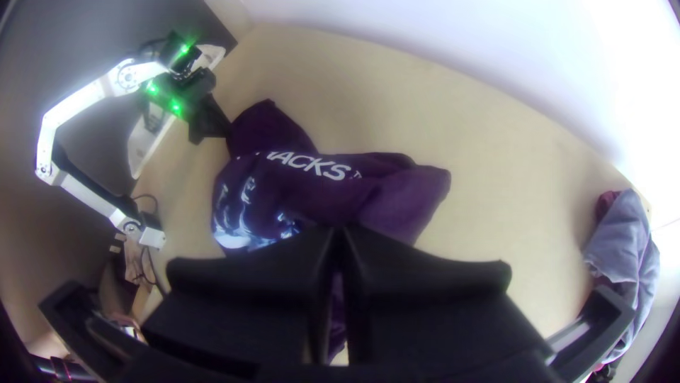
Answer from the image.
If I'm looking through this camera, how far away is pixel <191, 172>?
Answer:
51 centimeters
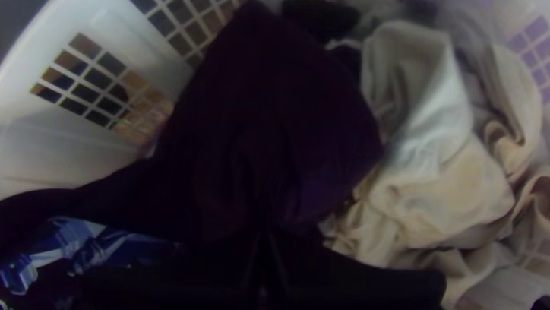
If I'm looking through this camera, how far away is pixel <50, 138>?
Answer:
21 centimeters
